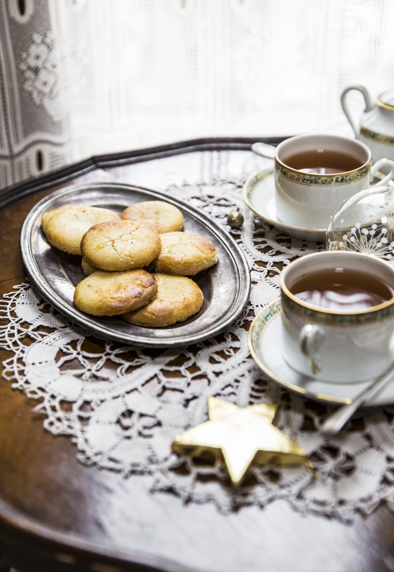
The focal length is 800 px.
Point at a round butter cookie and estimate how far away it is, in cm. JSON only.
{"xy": [114, 292], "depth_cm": 68.6}
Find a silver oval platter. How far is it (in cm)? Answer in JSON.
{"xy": [70, 268], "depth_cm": 76.5}
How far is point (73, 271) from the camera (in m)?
0.76
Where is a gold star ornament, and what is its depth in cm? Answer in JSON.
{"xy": [241, 438], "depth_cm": 59.1}
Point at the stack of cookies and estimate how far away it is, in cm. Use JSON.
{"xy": [132, 259], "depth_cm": 71.0}
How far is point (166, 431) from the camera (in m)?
0.61
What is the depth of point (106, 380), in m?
0.65
